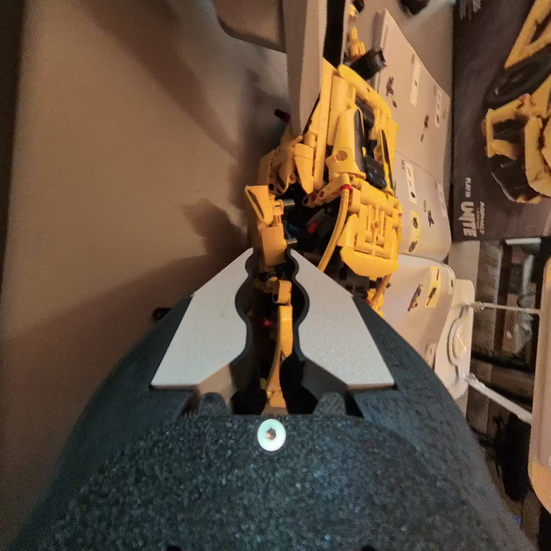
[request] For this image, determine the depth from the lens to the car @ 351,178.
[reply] The camera is 0.148 m from the car @ 351,178.
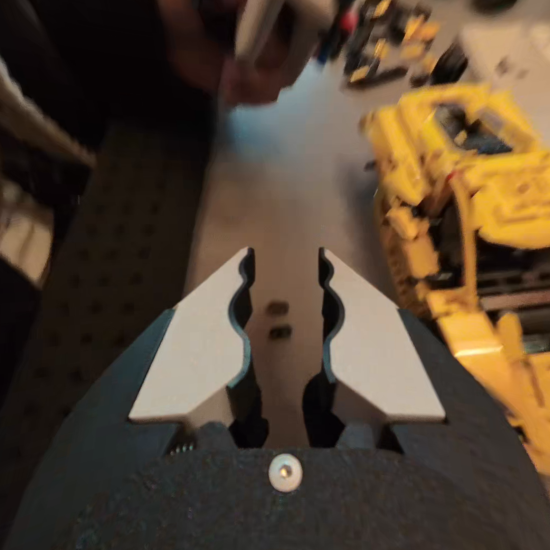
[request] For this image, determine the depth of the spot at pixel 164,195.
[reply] The camera is 0.234 m from the spot at pixel 164,195.
